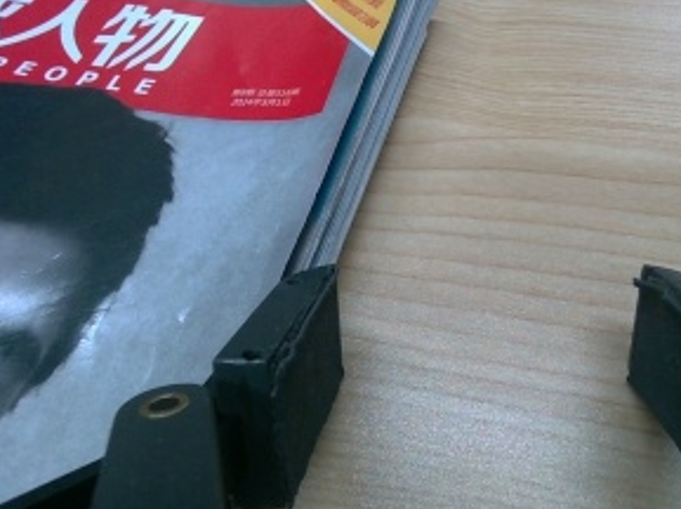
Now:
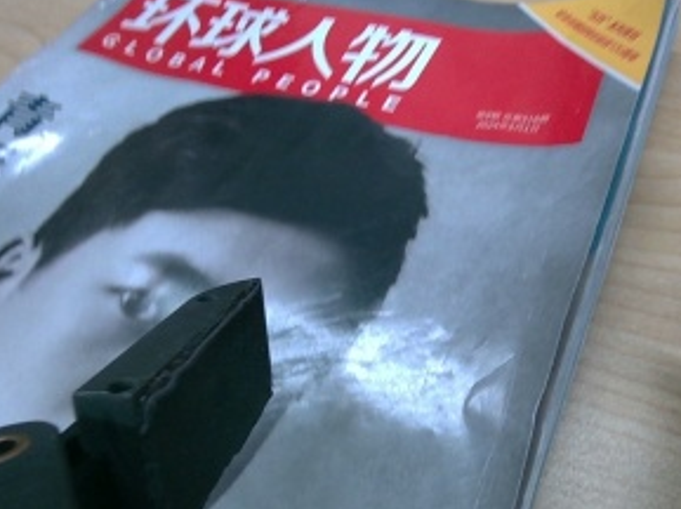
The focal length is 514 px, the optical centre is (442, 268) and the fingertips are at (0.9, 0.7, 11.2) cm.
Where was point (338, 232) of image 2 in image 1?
[73, 225]
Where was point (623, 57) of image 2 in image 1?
[366, 25]
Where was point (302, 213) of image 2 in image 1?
[34, 209]
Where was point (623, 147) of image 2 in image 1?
[352, 112]
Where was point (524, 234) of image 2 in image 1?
[263, 208]
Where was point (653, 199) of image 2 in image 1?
[409, 164]
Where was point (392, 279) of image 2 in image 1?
[129, 269]
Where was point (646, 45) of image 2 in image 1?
[386, 12]
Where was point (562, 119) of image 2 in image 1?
[309, 91]
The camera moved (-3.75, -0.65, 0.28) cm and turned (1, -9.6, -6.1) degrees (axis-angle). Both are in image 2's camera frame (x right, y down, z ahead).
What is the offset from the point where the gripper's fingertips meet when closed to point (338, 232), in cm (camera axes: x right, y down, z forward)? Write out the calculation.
In image 1: (73, 225)
Lens distortion: small
Without the rotation = (73, 225) rotated by (-1, 9.6, 6.1) degrees = (196, 207)
Parallax in x = 196 - 338 = -142 px
Pixels from centre = 196 - 442 = -246 px
Depth = (focal length · move right - pixels from centre · move ahead) / parallax = (514 · (-3.75) - (-246) · 0.28) / (-142) = (-1927.5 - (-68.88)) / (-142) = -1858.62 / (-142) = 13.1 cm
Right of the camera = (x - centre x) · depth / focal length = (338 - 442) · 13.1 / 514 = -2.7 cm
Down from the camera = (y - centre y) · depth / focal length = (232 - 268) · 13.1 / 514 = -0.9 cm
From the fingertips = (right, down, depth) - fingertips = (-2.7, -0.9, 13.1) - (0.9, 0.7, 11.2) = (-3.6, -1.6, 1.9) cm
Between the fingers? no
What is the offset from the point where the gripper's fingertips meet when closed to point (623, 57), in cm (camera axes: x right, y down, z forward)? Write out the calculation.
In image 1: (366, 25)
Lens distortion: small
Without the rotation = (366, 25) rotated by (-1, 9.6, 6.1) degrees = (478, 35)
Parallax in x = 478 - 623 = -145 px
Pixels from centre = 478 - 442 = 36 px
Depth = (focal length · move right - pixels from centre · move ahead) / parallax = (514 · (-3.75) - 36 · 0.28) / (-145) = (-1927.5 - 10.08) / (-145) = -1937.58 / (-145) = 13.4 cm
Right of the camera = (x - centre x) · depth / focal length = (623 - 442) · 13.4 / 514 = 4.7 cm
Down from the camera = (y - centre y) · depth / focal length = (57 - 268) · 13.4 / 514 = -5.5 cm
From the fingertips = (right, down, depth) - fingertips = (4.7, -5.5, 13.4) - (0.9, 0.7, 11.2) = (3.8, -6.2, 2.2) cm
Between the fingers? no
